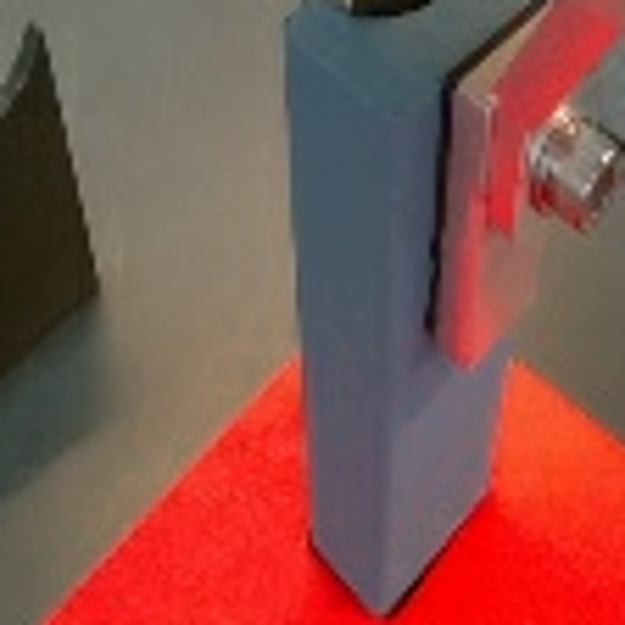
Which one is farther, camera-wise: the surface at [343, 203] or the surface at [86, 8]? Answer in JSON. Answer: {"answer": "surface at [86, 8]"}
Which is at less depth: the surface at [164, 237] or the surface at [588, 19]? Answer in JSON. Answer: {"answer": "surface at [588, 19]"}
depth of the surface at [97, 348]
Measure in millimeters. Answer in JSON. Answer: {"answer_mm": 296}
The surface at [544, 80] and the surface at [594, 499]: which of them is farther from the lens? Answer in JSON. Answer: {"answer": "surface at [594, 499]"}
